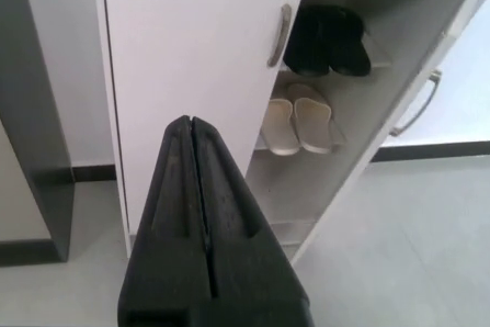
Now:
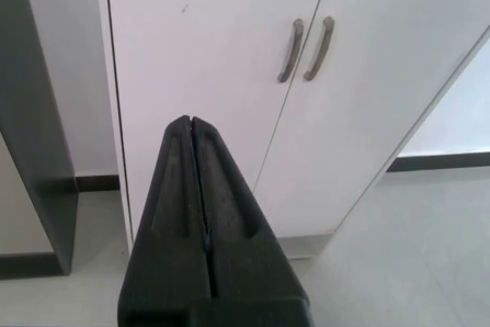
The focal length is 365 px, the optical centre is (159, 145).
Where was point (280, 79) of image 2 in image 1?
[269, 64]
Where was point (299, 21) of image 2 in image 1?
[287, 6]
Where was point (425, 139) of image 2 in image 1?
[414, 129]
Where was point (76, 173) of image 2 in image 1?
[72, 164]
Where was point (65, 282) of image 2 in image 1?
[63, 269]
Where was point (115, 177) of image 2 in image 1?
[111, 167]
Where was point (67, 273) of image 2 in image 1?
[64, 260]
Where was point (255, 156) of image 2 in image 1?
[247, 141]
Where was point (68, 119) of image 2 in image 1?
[64, 109]
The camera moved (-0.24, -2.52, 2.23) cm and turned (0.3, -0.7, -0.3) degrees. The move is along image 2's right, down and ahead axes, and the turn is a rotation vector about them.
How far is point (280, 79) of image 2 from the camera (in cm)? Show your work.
In image 1: (269, 64)
Lens distortion: small
With the camera's turn undone = (269, 64) rotated by (-0.3, 0.7, 0.3) degrees = (274, 66)
Shift in y = 66 - 79 = -13 px
Pixels from centre = 66 - 145 = -79 px
Depth = (focal length * move down - pixels from centre * move ahead) / shift = (365 * (-2.52) - (-79) * 2.23) / (-13) = (-919.8 - (-176.17)) / (-13) = -743.63 / (-13) = 57.2 cm
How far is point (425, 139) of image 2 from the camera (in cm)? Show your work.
In image 1: (414, 129)
Lens distortion: small
With the camera's turn undone = (414, 129) rotated by (-0.3, 0.7, 0.3) degrees = (421, 132)
Shift in y = 132 - 139 = -7 px, too small to triangulate
Estimated depth ~ 125.5 cm
